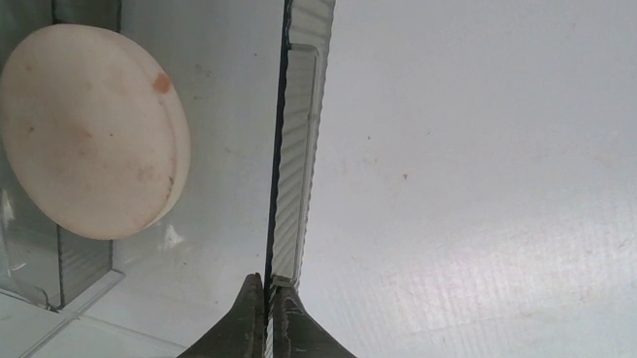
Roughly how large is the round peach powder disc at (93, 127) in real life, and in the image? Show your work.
Physical size: about 9.0 cm
Opposite edges: (64, 24), (124, 236)
Size in the image = sqrt((124 - 64)^2 + (236 - 24)^2) = 220 px
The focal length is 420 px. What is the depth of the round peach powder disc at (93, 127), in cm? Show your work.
Depth = focal length * physical size / size in the image = 420 * 9.0 / 220 = 17.2 cm
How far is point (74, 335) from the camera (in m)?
0.323
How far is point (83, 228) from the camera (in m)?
0.197
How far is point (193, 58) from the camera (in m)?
0.230
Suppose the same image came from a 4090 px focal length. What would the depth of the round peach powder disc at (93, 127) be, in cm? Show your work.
Depth = focal length * physical size / size in the image = 4090 * 9.0 / 220 = 167.3 cm
